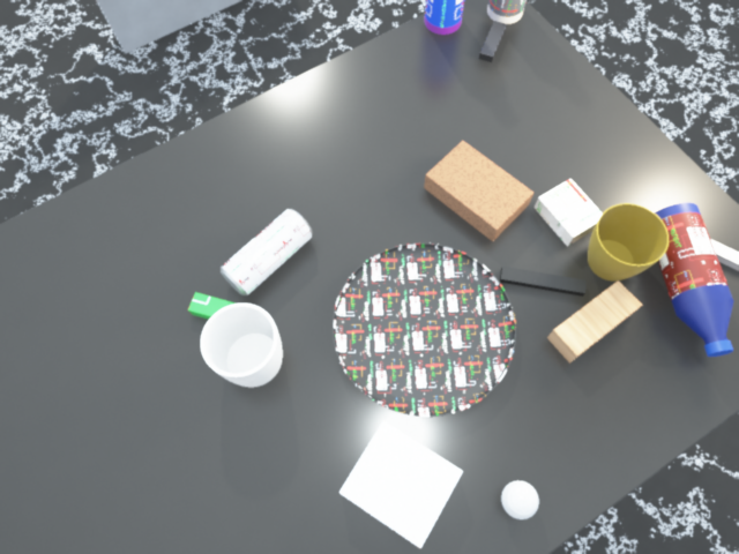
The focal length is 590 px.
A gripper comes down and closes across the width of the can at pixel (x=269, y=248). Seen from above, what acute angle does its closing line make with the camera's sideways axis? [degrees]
46

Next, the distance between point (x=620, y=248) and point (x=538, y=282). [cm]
14

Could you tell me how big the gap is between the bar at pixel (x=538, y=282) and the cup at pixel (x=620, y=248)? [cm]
2

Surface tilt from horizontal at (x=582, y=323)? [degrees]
0

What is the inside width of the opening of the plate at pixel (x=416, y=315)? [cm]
24

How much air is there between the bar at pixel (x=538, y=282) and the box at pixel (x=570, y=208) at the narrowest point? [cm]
5

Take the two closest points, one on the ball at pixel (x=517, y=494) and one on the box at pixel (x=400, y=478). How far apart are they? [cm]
5

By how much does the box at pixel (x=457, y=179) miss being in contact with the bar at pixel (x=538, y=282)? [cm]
5

